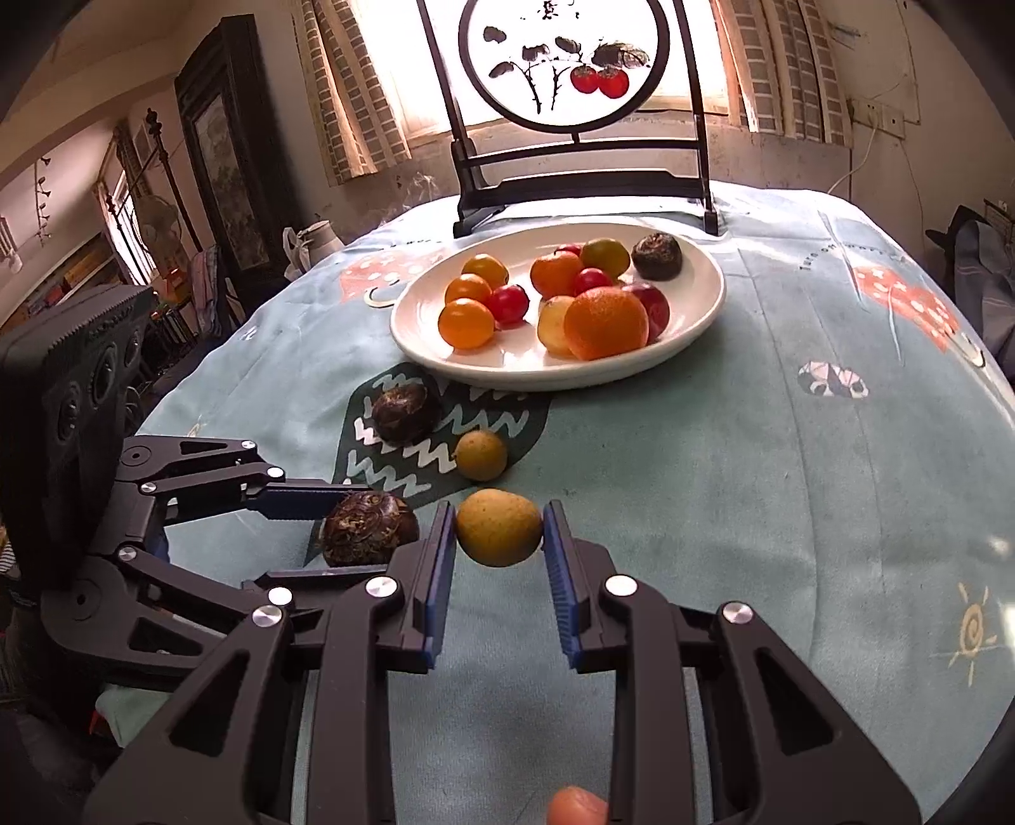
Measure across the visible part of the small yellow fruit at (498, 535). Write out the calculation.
Actual size ≈ 2.4 cm
Edge pixels: (498, 490), (498, 567)
Size in pixels = 567 - 490 = 77 px
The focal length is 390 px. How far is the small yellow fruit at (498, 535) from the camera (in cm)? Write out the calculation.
Depth = focal length × actual size / size in pixels = 390 × 2.4 / 77 = 12.2 cm
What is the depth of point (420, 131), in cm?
105.5
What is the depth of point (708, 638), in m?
0.065
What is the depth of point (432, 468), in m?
0.215
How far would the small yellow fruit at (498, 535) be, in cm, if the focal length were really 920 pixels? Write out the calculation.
Depth = focal length × actual size / size in pixels = 920 × 2.4 / 77 = 28.7 cm
